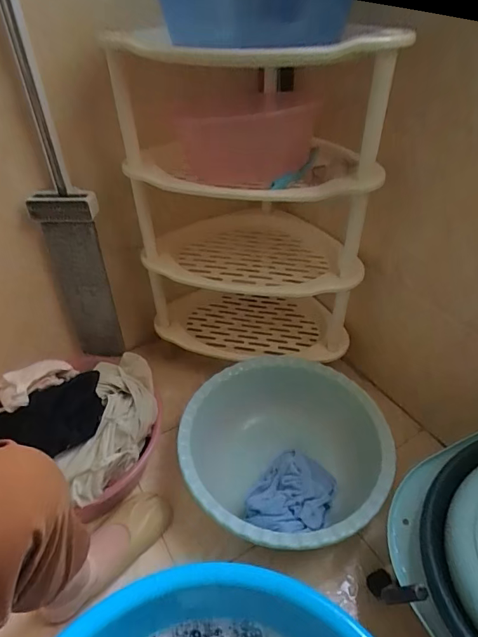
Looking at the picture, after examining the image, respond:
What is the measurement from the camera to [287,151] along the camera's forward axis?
77.3 cm

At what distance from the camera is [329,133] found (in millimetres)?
868

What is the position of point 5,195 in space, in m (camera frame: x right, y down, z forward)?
(-0.418, -0.221, 0.720)

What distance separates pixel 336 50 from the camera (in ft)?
1.85

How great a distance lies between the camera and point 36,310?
902 mm

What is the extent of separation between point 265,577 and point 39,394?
44.1 cm

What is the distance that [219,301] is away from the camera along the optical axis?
105.2 centimetres

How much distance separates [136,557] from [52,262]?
575 mm

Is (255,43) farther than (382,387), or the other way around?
(382,387)

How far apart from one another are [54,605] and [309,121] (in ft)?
2.73

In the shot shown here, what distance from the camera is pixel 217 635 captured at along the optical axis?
53.3 cm

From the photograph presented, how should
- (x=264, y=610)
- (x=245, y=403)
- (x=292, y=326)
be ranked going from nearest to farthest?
(x=264, y=610) → (x=245, y=403) → (x=292, y=326)

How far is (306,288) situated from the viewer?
2.541ft

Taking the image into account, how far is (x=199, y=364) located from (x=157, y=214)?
0.41 m

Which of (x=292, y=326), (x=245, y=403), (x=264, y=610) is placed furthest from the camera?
(x=292, y=326)

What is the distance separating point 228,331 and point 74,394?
0.43 m

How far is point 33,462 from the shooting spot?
334 millimetres

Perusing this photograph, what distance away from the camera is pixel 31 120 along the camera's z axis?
0.67 m

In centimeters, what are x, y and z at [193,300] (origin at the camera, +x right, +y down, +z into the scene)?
(-11.9, -4.7, 105.1)

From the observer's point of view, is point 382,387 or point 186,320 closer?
point 382,387

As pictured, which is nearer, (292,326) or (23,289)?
(23,289)

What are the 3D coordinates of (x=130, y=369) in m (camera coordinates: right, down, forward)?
(-0.222, 0.105, 0.823)

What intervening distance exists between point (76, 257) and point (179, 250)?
234 mm
